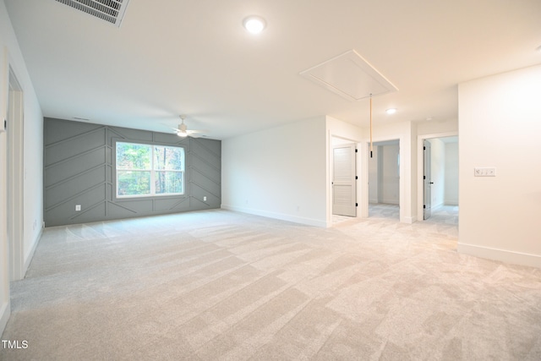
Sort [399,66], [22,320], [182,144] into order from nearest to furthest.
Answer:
[22,320] < [399,66] < [182,144]

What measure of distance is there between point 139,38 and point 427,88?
3876mm

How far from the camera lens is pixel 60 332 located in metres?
1.58

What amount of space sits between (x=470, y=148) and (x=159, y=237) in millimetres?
5184

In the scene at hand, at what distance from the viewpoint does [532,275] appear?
248 cm

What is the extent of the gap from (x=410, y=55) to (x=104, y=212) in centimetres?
719

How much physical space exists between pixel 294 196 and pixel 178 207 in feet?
12.9

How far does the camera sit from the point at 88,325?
65.5 inches

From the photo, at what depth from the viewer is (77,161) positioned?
18.1 feet

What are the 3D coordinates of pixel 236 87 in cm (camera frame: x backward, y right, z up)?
(-340, -53, 143)

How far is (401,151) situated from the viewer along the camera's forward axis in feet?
18.1

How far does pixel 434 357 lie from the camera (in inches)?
53.6

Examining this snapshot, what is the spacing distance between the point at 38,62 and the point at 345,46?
11.7ft

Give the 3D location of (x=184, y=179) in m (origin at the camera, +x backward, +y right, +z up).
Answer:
(-7.30, -2.83, 0.03)

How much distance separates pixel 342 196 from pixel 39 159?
7.04m

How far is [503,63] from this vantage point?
2.66 m

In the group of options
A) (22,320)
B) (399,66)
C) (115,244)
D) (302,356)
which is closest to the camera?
(302,356)

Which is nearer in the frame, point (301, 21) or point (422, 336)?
point (422, 336)

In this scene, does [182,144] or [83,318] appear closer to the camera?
[83,318]

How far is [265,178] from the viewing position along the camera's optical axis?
6.36m

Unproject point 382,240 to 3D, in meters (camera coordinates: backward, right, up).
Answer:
(-3.86, 1.95, -1.04)

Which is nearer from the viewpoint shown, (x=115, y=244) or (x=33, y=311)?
(x=33, y=311)

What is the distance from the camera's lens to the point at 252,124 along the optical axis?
5777 mm
